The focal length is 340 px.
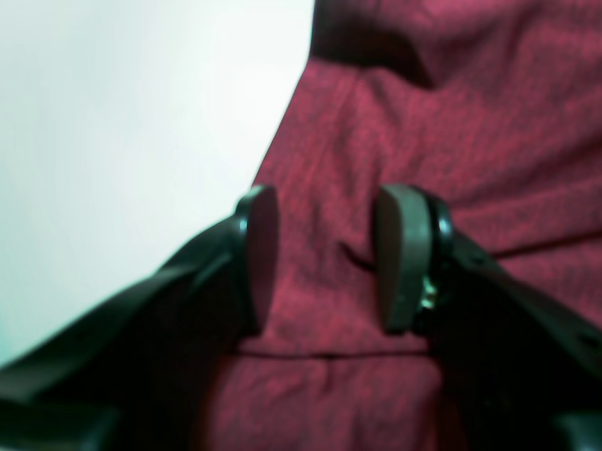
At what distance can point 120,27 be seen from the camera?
16.1 cm

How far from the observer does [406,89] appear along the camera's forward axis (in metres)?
0.128

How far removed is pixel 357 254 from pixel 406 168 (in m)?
0.036

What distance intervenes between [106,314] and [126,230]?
87 mm

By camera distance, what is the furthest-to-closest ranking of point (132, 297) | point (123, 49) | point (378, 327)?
point (123, 49) → point (378, 327) → point (132, 297)

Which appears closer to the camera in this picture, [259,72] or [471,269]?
[471,269]

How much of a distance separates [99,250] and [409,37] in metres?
0.146

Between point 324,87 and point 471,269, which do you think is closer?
point 471,269

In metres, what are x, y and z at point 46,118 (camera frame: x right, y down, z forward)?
(-0.114, -0.048, 0.163)

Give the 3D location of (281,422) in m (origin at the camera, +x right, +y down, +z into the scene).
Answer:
(-0.006, 0.060, 0.104)

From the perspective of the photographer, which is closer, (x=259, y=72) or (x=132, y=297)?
(x=132, y=297)

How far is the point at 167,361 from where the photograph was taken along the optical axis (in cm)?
7.0

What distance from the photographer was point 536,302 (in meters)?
0.062

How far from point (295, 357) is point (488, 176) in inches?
3.46

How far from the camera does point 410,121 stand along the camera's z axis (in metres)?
0.126

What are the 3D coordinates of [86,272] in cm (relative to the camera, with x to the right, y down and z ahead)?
(-8.7, 1.9, 14.6)

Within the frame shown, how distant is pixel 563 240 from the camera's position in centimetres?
10.3

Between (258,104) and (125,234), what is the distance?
0.075 metres

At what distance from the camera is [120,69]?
6.20 inches

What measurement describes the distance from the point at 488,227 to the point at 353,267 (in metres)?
0.047

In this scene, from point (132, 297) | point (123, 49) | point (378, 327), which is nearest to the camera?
point (132, 297)

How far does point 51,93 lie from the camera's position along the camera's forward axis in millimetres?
165

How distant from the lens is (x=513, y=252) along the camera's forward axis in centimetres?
10.6
